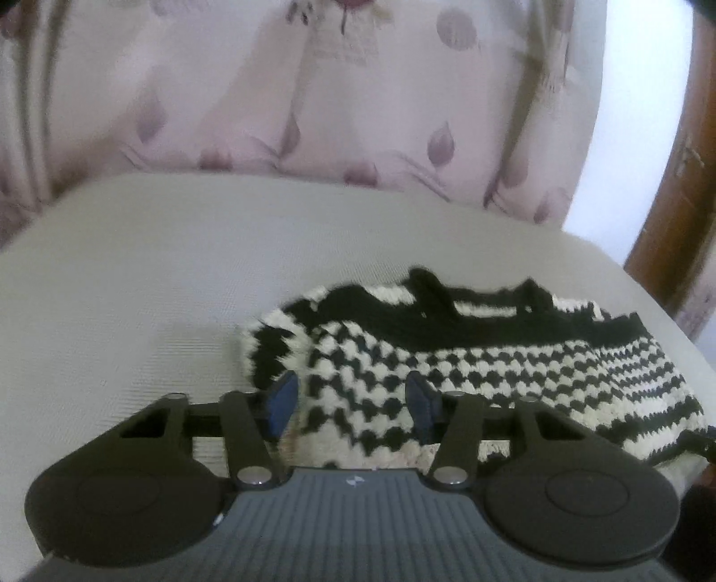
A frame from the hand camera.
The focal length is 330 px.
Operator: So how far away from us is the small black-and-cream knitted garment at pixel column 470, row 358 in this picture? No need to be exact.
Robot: Looks like 23 centimeters.
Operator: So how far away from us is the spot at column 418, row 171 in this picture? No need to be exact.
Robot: Looks like 55 centimeters.
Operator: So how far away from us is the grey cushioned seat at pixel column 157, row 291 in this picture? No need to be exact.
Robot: Looks like 23 centimeters.
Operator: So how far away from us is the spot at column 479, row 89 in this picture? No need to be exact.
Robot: Looks like 47 centimeters.
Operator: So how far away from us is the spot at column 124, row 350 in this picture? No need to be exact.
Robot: Looks like 18 centimeters.
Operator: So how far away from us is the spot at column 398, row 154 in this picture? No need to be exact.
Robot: Looks like 52 centimeters.
